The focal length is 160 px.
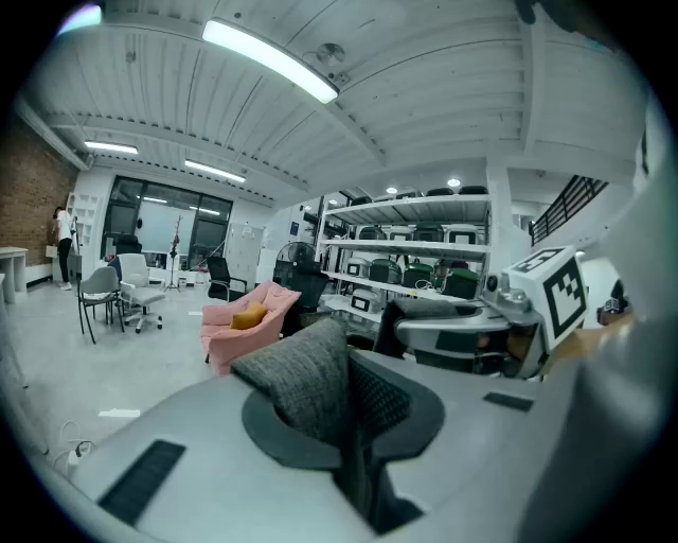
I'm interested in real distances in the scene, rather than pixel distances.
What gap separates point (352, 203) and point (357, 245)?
0.706 m

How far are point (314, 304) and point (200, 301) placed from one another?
278.1cm

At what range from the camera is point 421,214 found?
1.696 m

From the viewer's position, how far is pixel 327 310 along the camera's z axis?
1934mm

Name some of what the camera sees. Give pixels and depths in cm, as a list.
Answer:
- pink armchair (249, 315): 109.2 cm

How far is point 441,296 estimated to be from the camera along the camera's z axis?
1.180 m

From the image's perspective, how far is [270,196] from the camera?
4597 millimetres

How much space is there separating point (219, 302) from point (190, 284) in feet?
5.346

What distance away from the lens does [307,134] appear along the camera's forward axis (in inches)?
74.68

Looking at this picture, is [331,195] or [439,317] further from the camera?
[331,195]

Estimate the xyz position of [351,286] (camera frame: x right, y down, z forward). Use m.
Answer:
(0.230, 0.280, 2.749)

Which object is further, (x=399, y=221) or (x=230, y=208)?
(x=230, y=208)

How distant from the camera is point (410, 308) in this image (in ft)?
0.599

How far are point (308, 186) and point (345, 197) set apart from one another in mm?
4723

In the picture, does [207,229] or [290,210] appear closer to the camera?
[207,229]

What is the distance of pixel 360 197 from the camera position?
83.27 inches

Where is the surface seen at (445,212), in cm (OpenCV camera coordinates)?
(114.4, -61.9, 146.5)

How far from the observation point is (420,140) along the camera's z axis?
5.347 feet
